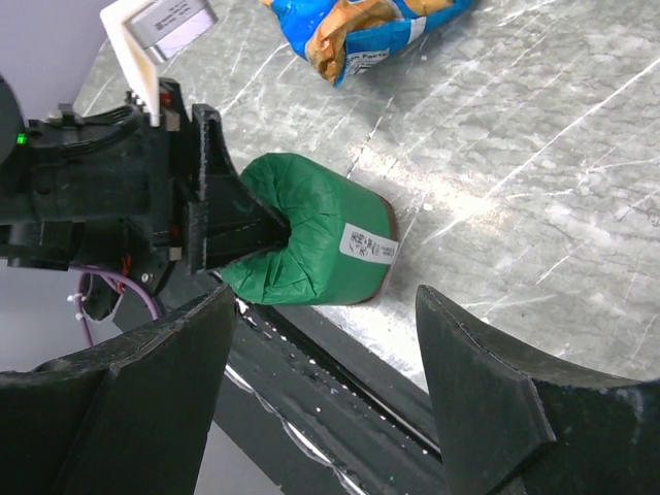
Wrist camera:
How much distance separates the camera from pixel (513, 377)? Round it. 7 centimeters
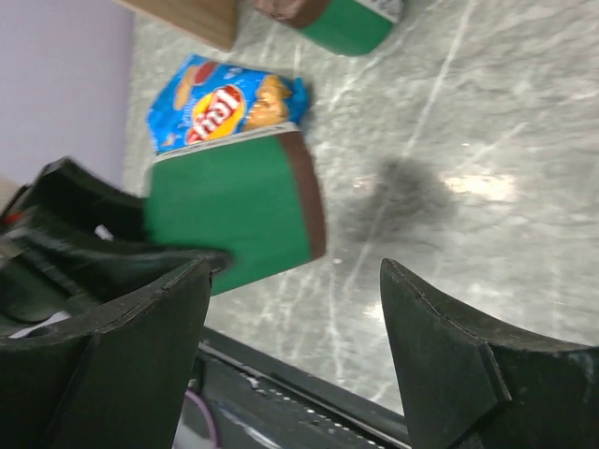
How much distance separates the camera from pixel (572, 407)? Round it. 5 centimeters
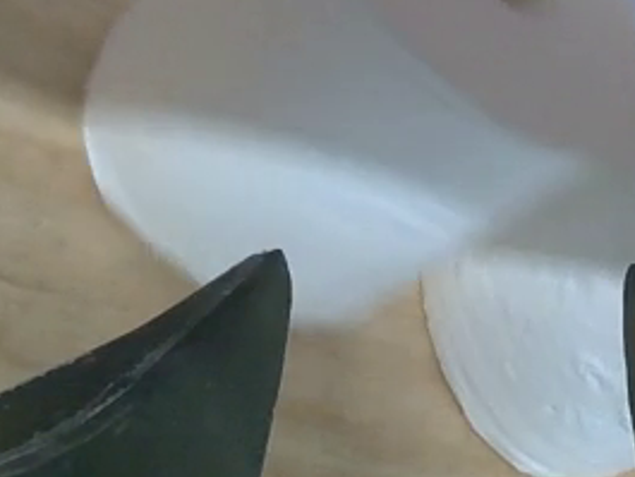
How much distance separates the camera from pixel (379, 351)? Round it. 28 centimeters
